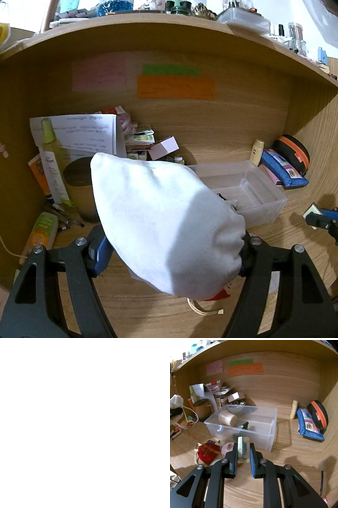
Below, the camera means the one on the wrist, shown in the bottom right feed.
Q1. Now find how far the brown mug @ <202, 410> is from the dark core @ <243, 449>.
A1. 37.1 cm

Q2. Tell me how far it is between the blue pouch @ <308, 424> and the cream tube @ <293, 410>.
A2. 12.4 cm

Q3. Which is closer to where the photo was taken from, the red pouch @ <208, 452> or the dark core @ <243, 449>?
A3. the dark core

